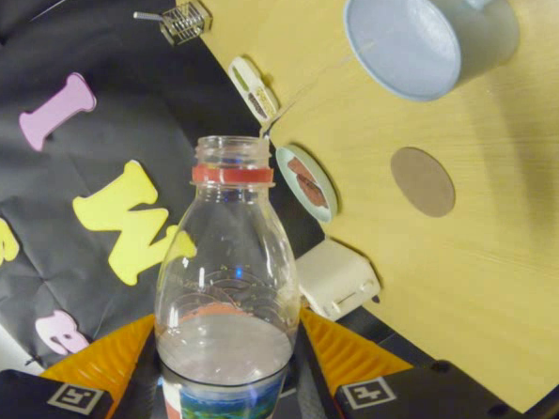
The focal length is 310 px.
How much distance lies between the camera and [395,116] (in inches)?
12.96

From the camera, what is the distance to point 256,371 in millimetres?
104

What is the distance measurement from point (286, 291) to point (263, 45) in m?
0.521

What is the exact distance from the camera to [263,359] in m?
0.106

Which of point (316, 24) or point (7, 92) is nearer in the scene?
point (316, 24)

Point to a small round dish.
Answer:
(307, 183)

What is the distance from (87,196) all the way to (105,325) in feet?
1.783

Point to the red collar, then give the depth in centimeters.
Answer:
(232, 174), 10.7 centimeters

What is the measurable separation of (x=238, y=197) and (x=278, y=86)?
53.6 centimetres

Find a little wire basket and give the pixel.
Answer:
(185, 21)

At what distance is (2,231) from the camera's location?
2.502ft

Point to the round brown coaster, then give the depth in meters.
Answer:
[423,181], 0.366 meters

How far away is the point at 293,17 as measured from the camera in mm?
337

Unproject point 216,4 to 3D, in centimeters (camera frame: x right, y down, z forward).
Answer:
(-10.4, -46.9, 47.5)

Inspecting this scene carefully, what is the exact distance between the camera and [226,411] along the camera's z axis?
0.334ft

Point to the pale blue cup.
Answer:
[427,36]

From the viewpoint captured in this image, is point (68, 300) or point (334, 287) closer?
point (334, 287)

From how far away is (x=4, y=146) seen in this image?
27.50 inches

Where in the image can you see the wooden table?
[551, 238]

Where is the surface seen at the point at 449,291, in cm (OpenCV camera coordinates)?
(29.8, 16.2, 45.5)

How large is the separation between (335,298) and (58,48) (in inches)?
45.07

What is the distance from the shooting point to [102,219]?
820mm

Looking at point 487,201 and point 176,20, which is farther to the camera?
point 176,20
